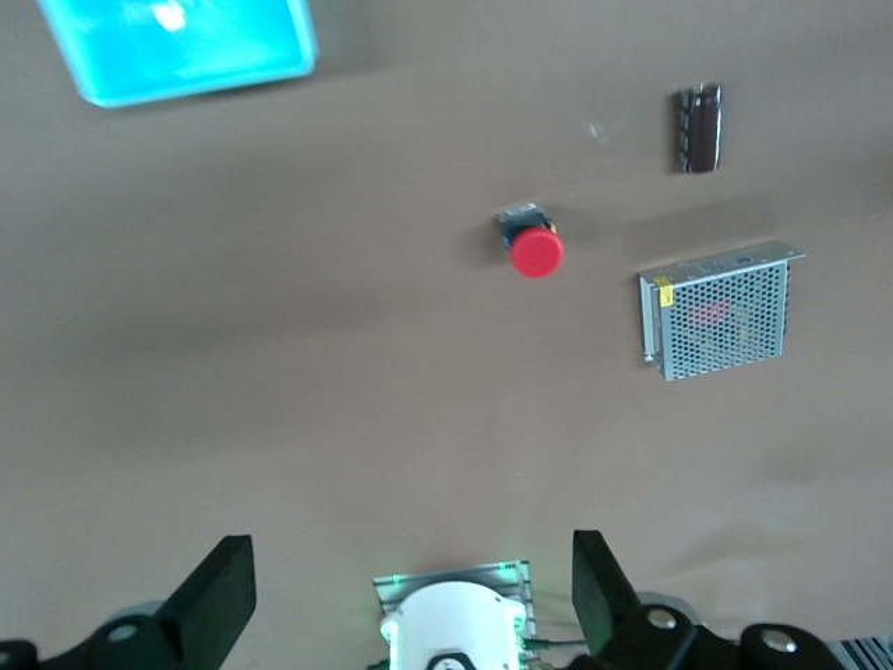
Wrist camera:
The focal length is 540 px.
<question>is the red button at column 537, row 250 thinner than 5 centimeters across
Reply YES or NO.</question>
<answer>YES</answer>
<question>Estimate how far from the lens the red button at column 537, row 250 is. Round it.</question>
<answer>40 centimeters, roughly.</answer>
